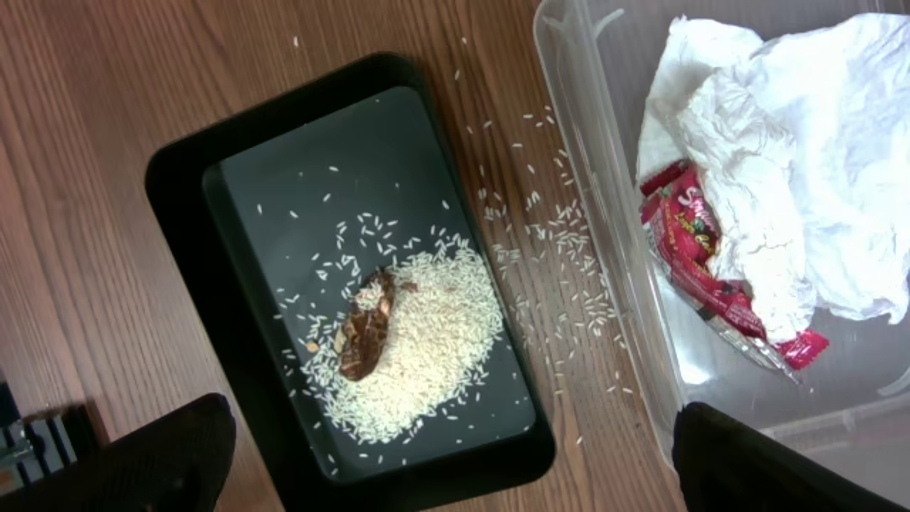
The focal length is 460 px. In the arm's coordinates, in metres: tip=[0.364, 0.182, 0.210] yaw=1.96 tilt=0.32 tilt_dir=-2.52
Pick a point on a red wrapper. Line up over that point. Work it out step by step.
Red wrapper: at (677, 218)
Where the gripper would land: (481, 263)
Error right in the picture ≈ 0.113 m
Error up in the picture ≈ 0.033 m
Picture right, in the arm's axes = (cos(yaw), sin(yaw)) = (cos(1.96), sin(1.96)) = (-0.379, 0.925)
Picture up, in the arm's axes = (-sin(yaw), cos(yaw)) = (-0.925, -0.379)
Move = error right * picture right + error up * picture up = 0.113 * (-0.379, 0.925) + 0.033 * (-0.925, -0.379) = (-0.073, 0.092) m
New position = tip + move = (0.364, 0.182) + (-0.073, 0.092) = (0.291, 0.274) m
Length of the move = sqrt((-0.073)^2 + 0.092^2) = 0.117 m
Lined up already (within 0.02 m)? 0.117 >= 0.02, so no
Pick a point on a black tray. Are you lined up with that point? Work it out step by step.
Black tray: at (356, 123)
Where the gripper would land: (481, 263)
Error right in the picture ≈ -0.083 m
Error up in the picture ≈ 0.091 m
Picture right, in the arm's axes = (cos(yaw), sin(yaw)) = (cos(1.96), sin(1.96)) = (-0.379, 0.925)
Picture up, in the arm's axes = (-sin(yaw), cos(yaw)) = (-0.925, -0.379)
Move = error right * picture right + error up * picture up = -0.083 * (-0.379, 0.925) + 0.091 * (-0.925, -0.379) = (-0.053, -0.111) m
New position = tip + move = (0.364, 0.182) + (-0.053, -0.111) = (0.311, 0.071) m
Length of the move = sqrt((-0.053)^2 + (-0.111)^2) = 0.123 m
Lined up (within 0.02 m)? 0.123 >= 0.02, so no
